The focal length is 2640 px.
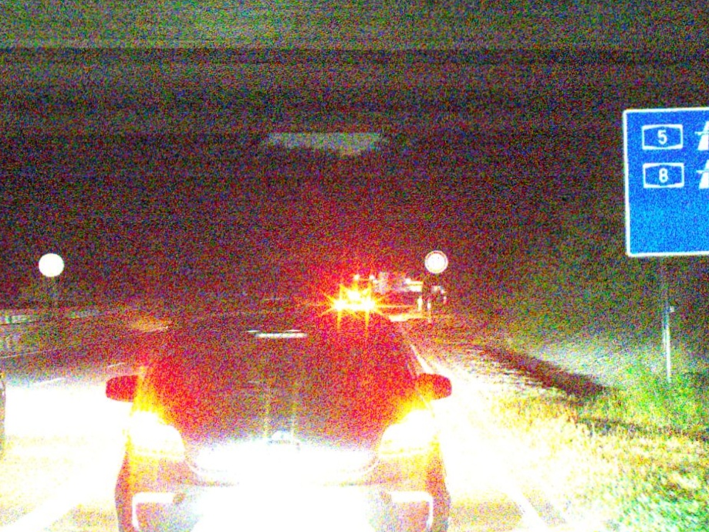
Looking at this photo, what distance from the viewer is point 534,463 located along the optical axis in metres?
23.6

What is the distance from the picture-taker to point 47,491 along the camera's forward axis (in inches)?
786

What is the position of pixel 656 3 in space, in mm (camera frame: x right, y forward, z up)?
(4225, 37287, 3647)

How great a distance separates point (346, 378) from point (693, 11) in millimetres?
26341

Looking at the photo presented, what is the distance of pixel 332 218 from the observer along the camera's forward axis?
38.4ft

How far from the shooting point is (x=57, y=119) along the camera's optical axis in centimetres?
5778

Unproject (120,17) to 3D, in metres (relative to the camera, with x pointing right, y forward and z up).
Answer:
(-3.10, 35.08, 3.28)

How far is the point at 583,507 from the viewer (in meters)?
18.6

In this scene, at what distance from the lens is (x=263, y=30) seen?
117 ft

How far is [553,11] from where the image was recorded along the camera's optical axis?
36884 millimetres

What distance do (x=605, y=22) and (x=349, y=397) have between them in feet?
84.6

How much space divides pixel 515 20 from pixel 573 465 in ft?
50.4

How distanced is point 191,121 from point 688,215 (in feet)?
92.8

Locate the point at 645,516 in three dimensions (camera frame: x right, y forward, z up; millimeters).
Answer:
(1787, 16309, -1533)

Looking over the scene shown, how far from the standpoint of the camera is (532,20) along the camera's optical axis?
36.8 meters

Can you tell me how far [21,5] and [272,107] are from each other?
79.7 ft

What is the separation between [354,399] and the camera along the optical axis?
39.1 ft
